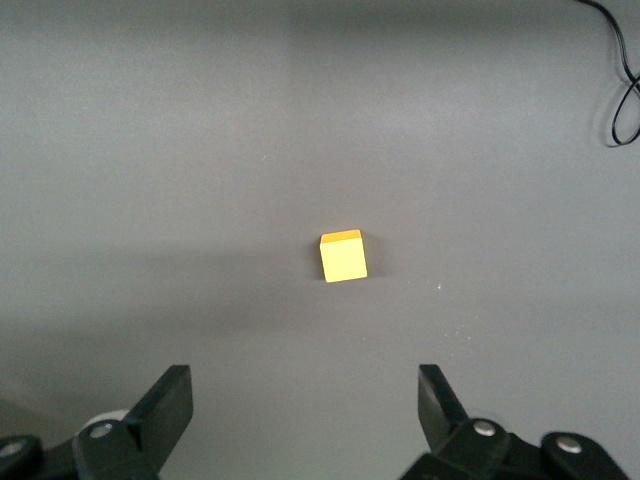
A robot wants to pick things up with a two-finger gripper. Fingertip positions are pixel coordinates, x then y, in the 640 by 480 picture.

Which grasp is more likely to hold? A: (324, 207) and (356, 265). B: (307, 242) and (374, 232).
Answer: B

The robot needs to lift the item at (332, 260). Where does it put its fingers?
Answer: [[315, 258], [371, 249]]

